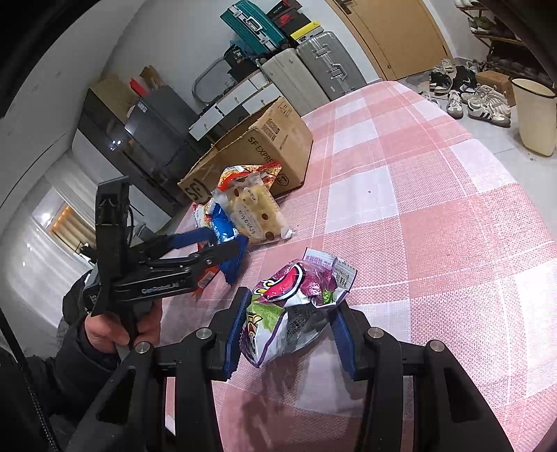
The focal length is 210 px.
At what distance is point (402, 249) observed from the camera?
0.155 m

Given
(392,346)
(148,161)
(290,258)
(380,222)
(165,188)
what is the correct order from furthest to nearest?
(165,188)
(148,161)
(290,258)
(380,222)
(392,346)

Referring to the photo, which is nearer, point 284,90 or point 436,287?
point 436,287

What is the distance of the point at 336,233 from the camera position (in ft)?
0.698

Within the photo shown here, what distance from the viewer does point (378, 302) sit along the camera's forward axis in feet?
0.468

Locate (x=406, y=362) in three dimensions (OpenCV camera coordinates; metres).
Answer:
(0.046, 0.047, 0.063)

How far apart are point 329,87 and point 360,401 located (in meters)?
2.188

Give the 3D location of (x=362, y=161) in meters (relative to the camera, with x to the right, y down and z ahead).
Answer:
(0.100, -0.106, 0.262)

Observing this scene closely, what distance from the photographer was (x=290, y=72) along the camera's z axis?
1.556 meters

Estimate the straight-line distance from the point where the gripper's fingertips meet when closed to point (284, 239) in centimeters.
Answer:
13.6

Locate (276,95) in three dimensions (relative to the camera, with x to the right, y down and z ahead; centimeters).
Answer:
(-11.5, -142.7, 176.3)

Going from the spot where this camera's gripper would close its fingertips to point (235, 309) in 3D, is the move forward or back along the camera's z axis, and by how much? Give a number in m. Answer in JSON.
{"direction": "back", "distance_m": 0.032}

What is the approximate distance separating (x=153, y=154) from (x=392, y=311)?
303.4 centimetres

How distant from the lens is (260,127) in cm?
26.1

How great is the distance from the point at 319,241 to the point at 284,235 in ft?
0.166

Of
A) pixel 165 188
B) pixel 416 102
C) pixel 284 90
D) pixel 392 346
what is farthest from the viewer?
pixel 165 188

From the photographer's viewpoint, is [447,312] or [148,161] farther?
[148,161]

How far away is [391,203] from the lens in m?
0.190

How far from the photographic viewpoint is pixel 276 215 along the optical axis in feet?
0.813

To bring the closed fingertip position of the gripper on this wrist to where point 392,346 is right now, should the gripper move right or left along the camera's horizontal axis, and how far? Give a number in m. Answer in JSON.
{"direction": "right", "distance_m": 0.038}

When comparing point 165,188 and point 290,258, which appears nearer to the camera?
point 290,258

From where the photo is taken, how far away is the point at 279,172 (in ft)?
0.989

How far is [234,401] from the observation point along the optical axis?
153mm

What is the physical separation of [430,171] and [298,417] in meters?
0.254

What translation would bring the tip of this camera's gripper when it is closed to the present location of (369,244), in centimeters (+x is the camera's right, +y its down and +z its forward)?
(7.1, -3.3, 5.0)

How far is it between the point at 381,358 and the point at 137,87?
3.243 meters

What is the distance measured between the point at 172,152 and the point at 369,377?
2864mm
